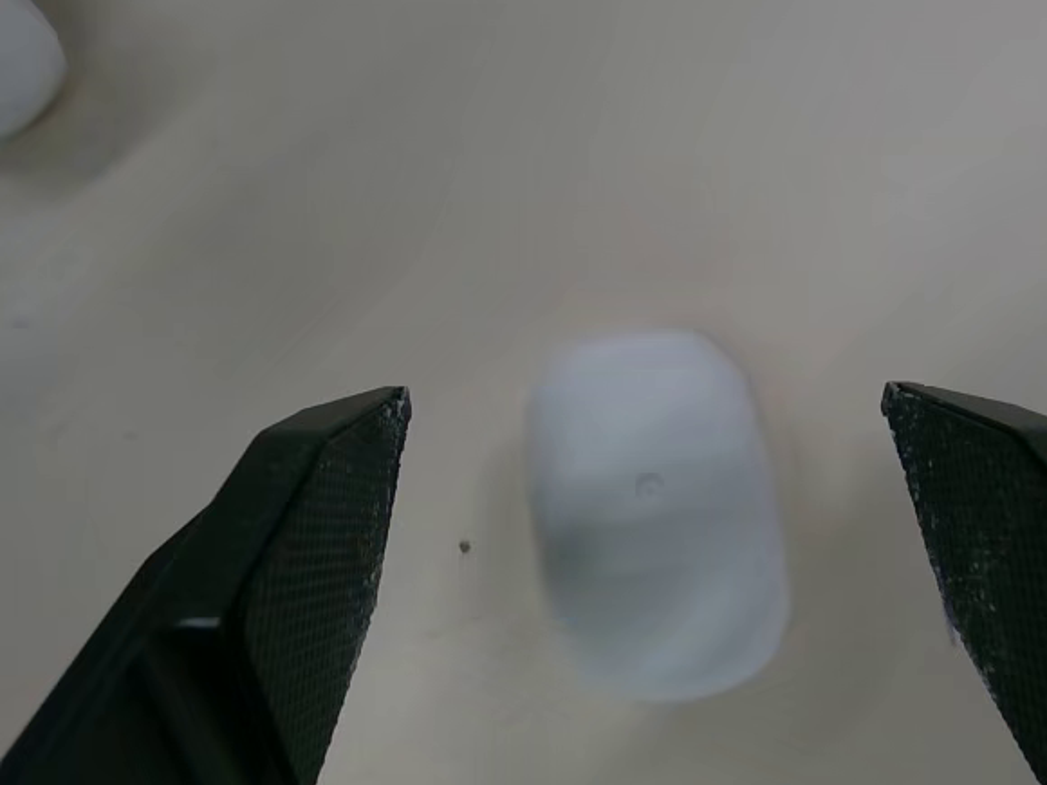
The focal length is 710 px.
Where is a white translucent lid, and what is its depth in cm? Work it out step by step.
Pixel: (659, 513)
Endpoints: (622, 334), (686, 698)
Span in the image = sqrt((686 - 622)**2 + (698 - 334)**2) = 370 px
Real span ~ 6.2 cm
Depth = focal length * real span / span in the image = 710 * 6.2 / 370 = 11.9 cm
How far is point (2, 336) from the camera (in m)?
0.166
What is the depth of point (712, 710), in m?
0.101
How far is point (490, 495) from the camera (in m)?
0.121
